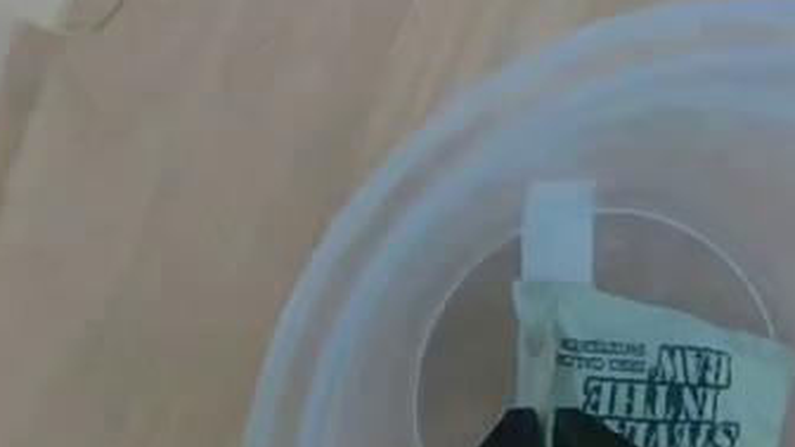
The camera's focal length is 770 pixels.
1. Quick sanity check: is the green-and-white Stevia packet at pixel <658, 386> closer than 6.1 centimeters to the end effector tips?
A) No
B) Yes
B) Yes
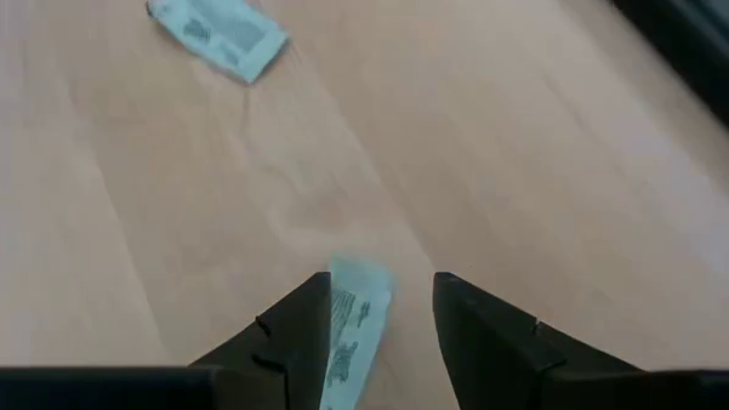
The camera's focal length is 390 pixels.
2. Quick sanity check: is the Stevia packet at pixel <351, 326> closer than 1 centimeter to the end effector tips?
A) Yes
B) No
B) No
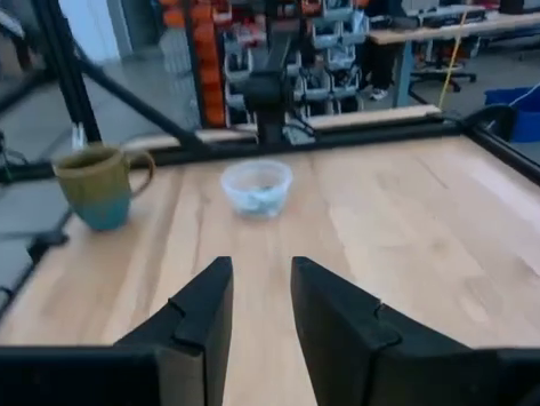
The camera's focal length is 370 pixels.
3. Quick sanity check: is the brown mug at pixel <101, 186> closer than 24 centimeters to the end effector tips?
A) Yes
B) No
B) No
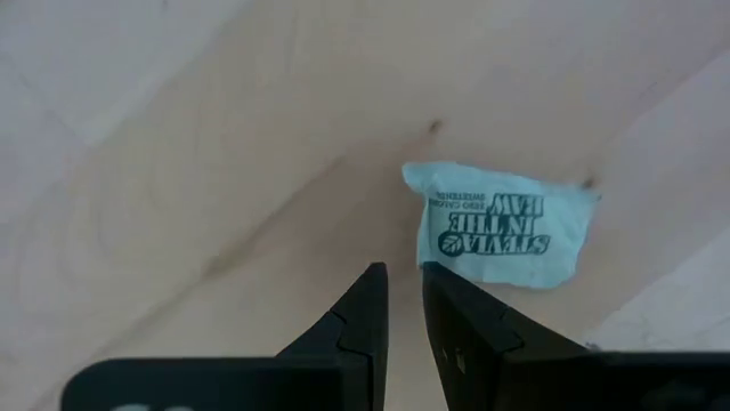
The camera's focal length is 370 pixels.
4. Quick sanity check: is the packet at pixel <502, 223> closer than 1.4 centimeters to the end effector tips?
A) No
B) Yes
A) No
